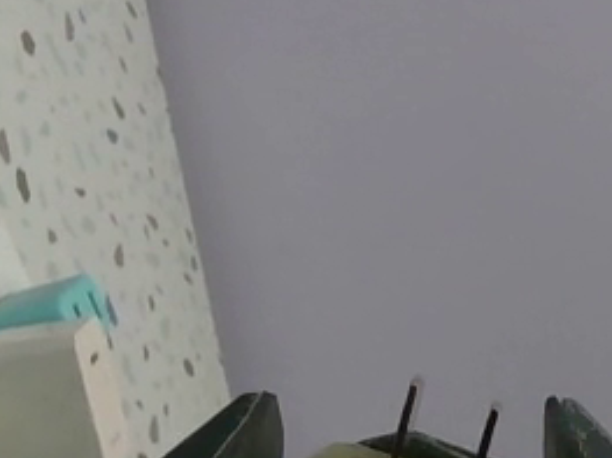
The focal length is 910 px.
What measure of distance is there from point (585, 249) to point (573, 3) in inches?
9.25

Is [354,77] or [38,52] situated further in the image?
[354,77]

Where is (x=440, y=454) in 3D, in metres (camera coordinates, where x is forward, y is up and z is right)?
(0.156, -0.040, 0.024)

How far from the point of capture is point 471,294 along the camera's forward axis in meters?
0.79

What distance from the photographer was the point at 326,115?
856 mm

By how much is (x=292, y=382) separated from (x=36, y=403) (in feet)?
1.61

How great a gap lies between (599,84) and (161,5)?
42.7 centimetres

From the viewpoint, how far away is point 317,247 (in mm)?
828

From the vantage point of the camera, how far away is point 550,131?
2.635 feet

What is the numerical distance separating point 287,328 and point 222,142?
0.614ft

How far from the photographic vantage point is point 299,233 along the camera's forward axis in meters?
0.83

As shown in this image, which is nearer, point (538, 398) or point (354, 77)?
point (538, 398)

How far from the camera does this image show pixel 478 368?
2.529ft

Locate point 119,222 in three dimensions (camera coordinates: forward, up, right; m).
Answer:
(0.655, 0.004, -0.125)

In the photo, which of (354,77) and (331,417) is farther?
(354,77)

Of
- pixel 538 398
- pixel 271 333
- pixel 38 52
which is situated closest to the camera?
pixel 38 52

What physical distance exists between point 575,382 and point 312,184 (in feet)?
0.97

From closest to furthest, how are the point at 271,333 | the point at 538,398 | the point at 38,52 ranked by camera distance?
the point at 38,52
the point at 538,398
the point at 271,333

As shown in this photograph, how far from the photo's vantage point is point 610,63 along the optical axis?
0.80 meters

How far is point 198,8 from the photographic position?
35.88 inches

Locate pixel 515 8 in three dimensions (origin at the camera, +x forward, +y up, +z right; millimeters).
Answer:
(838, 207, 195)

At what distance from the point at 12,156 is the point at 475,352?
41.6 cm

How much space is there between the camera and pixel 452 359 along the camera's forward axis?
778mm
